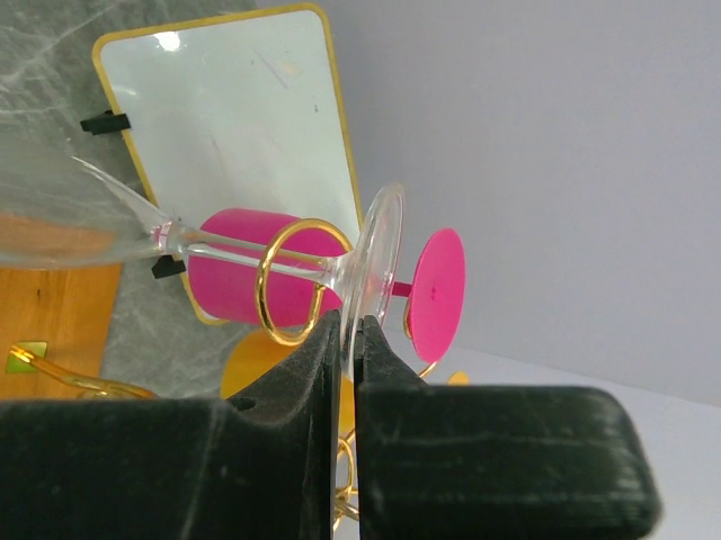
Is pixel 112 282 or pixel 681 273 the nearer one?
pixel 112 282

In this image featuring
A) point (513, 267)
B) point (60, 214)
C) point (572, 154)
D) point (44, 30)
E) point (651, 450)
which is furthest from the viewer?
point (513, 267)

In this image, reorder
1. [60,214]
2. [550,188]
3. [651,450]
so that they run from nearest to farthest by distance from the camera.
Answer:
[651,450] < [60,214] < [550,188]

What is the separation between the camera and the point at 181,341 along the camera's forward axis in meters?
0.504

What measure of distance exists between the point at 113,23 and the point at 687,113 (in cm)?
52.4

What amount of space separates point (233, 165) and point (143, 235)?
297 mm

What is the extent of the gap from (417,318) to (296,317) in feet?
0.258

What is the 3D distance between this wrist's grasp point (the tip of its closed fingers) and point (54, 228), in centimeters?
12.2

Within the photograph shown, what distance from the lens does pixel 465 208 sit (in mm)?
571

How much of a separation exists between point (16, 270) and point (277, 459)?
1.339 ft

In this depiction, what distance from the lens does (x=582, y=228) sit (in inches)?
19.98

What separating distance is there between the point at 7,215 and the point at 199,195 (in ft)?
0.948

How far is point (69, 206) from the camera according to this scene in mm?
167

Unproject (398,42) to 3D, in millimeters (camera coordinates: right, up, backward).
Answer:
(32, 243, -476)

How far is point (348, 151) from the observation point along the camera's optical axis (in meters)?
0.487

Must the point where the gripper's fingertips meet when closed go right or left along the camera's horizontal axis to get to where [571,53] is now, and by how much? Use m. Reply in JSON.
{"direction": "right", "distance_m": 0.189}

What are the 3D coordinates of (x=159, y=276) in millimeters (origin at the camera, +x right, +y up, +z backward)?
(-213, -10, -447)

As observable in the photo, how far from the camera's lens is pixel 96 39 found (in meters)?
0.389

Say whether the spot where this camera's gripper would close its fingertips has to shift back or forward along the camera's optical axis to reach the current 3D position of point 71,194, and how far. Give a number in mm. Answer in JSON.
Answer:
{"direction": "forward", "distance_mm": 20}

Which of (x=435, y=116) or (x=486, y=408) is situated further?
(x=435, y=116)

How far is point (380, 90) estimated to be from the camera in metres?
0.525

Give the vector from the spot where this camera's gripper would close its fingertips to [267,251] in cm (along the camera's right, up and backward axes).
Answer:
(-3.2, 2.2, -0.4)

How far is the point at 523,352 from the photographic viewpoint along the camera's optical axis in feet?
2.194

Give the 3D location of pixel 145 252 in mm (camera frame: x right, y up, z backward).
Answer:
(-86, 6, -171)

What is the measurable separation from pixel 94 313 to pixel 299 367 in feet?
1.267

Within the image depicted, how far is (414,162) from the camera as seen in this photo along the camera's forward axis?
0.566 m
